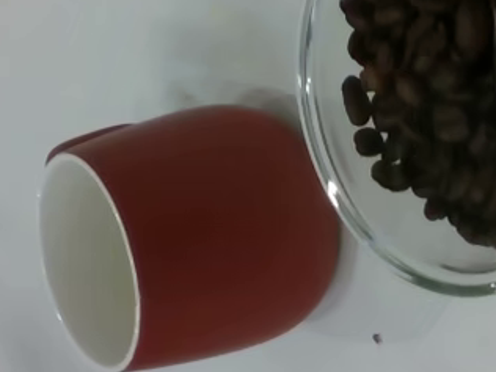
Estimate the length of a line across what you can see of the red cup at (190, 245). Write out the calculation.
Actual span ~ 8.7 cm
Edge pixels: (161, 118), (215, 353)
Span in pixels = sqrt((215 - 161)**2 + (353 - 118)**2) = 241 px
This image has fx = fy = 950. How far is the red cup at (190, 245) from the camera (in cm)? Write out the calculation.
Distance from the camera = focal length * actual span / span in pixels = 950 * 8.7 / 241 = 34.3 cm
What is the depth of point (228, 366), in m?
0.446
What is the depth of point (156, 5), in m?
0.428
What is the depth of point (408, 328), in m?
0.338
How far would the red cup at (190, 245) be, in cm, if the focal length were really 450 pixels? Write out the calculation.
Distance from the camera = focal length * actual span / span in pixels = 450 * 8.7 / 241 = 16.2 cm
